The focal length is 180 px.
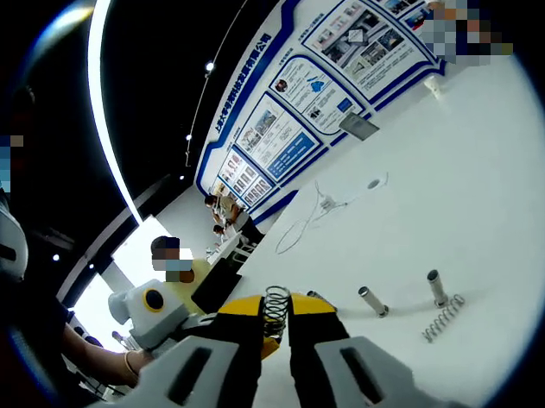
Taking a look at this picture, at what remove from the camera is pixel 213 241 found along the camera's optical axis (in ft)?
15.19

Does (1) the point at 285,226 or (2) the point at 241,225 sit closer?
(1) the point at 285,226

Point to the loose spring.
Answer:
(442,318)

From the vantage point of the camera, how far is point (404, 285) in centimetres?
16.5

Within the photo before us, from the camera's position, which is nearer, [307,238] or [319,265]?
[319,265]

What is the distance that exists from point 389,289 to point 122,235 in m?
5.04

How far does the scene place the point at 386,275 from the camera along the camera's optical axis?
203 mm

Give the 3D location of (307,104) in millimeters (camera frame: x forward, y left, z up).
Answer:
(2003, -423, 1246)

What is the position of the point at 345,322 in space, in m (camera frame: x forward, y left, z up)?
(0.195, -0.100, -0.161)

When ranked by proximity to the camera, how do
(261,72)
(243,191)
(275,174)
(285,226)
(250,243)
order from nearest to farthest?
(285,226) → (261,72) → (250,243) → (275,174) → (243,191)

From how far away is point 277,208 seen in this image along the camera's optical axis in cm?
367.6

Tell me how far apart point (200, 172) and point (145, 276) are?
9.616 feet

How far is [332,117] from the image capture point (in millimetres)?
1949

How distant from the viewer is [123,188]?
7.114 feet

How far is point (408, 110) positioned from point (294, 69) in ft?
5.48

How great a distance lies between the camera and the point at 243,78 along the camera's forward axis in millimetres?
2134

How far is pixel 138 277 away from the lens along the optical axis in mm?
3154

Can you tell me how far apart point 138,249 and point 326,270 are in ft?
15.30
